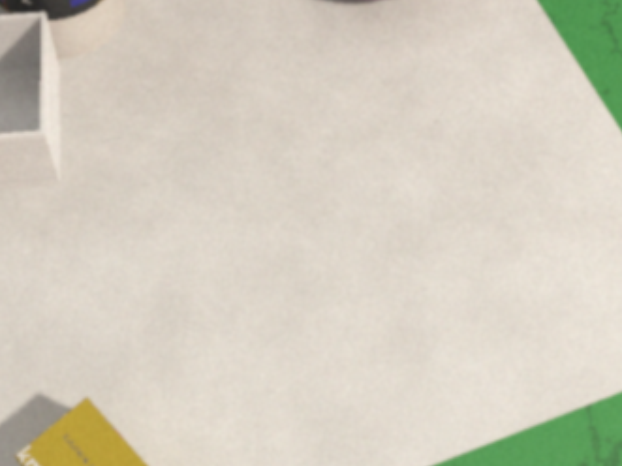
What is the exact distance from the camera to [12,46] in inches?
26.96

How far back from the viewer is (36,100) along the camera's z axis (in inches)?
27.44

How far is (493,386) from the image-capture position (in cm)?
62.1

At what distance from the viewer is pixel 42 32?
25.86 inches

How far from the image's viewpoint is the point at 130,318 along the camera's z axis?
24.85 inches
